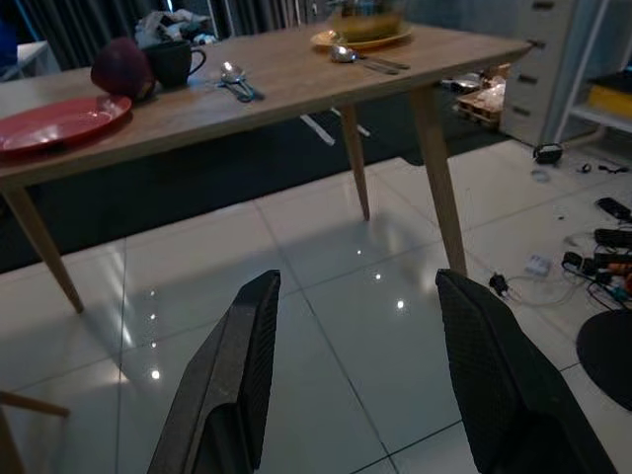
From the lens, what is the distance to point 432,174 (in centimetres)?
82.3

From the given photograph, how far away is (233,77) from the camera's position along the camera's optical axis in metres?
0.654

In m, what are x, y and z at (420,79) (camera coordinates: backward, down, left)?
(-0.580, -0.218, -0.150)

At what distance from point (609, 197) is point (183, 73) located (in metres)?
1.447

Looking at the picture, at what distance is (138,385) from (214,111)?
78.4 centimetres

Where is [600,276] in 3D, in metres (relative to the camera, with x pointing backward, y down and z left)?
(-1.107, 0.125, -0.781)

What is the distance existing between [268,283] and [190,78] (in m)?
0.717

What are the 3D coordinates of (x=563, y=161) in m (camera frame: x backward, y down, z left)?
(-1.673, -0.289, -1.025)

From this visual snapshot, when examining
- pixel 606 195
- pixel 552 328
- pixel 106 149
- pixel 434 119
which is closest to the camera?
pixel 106 149

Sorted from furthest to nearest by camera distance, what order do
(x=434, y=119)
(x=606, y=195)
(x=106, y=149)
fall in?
(x=606, y=195)
(x=434, y=119)
(x=106, y=149)

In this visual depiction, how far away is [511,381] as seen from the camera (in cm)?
6.9

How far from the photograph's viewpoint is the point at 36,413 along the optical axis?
0.989 m

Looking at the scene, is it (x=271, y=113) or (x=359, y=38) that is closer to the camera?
(x=271, y=113)

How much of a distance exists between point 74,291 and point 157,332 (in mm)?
332

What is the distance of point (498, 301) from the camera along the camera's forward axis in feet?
0.302

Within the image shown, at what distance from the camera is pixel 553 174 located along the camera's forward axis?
5.236ft

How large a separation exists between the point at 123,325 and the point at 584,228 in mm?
1468

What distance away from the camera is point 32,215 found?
40.14 inches

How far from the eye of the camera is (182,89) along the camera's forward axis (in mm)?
665

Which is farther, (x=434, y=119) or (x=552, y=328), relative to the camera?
(x=552, y=328)

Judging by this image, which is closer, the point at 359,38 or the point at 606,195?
the point at 359,38

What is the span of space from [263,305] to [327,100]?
1.650ft

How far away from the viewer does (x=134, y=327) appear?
1.177 meters
